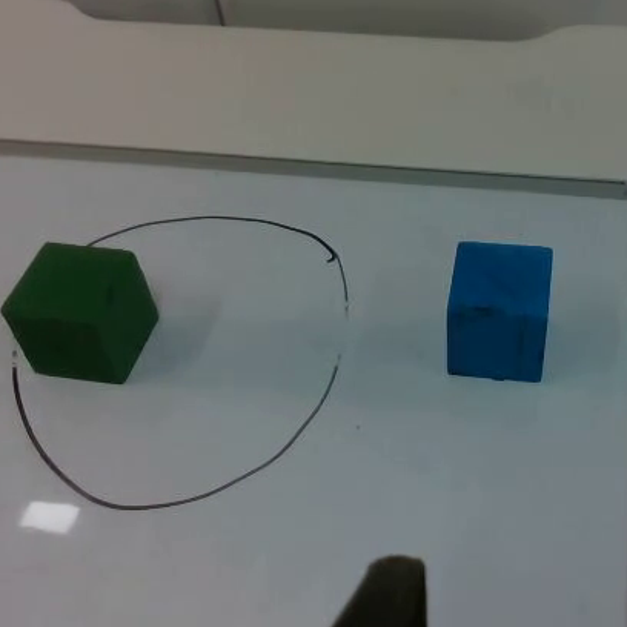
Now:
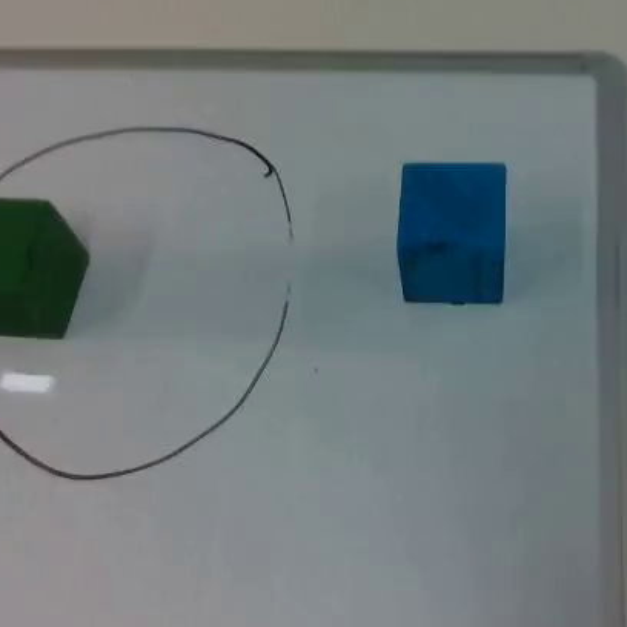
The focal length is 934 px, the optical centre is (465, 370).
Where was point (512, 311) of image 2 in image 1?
[550, 389]
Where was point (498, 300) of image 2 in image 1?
[537, 379]
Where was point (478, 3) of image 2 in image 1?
[533, 141]
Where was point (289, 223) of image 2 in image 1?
[346, 301]
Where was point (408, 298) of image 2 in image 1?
[452, 371]
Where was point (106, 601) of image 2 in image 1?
[129, 623]
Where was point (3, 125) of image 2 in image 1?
[96, 207]
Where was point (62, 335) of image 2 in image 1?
[122, 382]
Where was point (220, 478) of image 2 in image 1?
[256, 516]
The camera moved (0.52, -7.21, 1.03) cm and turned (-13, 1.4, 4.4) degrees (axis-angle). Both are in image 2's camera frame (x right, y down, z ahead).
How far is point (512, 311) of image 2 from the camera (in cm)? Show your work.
Match in image 1: (550, 389)
Lens distortion: small
With the camera's turn undone = (550, 389) rotated by (13, -1.4, -4.4) degrees = (522, 169)
Shift in y = 169 − 311 = -142 px
Pixels from centre = 169 − 370 = -201 px
Depth = (focal length × move down − pixels from centre × move ahead) ÷ shift = (934 × (-7.21) − (-201) × 1.03) ÷ (-142) = (-6734.14 − (-207.03)) ÷ (-142) = -6527.11 ÷ (-142) = 46.0 cm
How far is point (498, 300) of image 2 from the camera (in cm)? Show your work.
Match in image 1: (537, 379)
Lens distortion: small
With the camera's turn undone = (537, 379) rotated by (13, -1.4, -4.4) degrees = (508, 159)
Shift in y = 159 − 300 = -141 px
Pixels from centre = 159 − 370 = -211 px
Depth = (focal length × move down − pixels from centre × move ahead) ÷ shift = (934 × (-7.21) − (-211) × 1.03) ÷ (-141) = (-6734.14 − (-217.33)) ÷ (-141) = -6516.81 ÷ (-141) = 46.2 cm
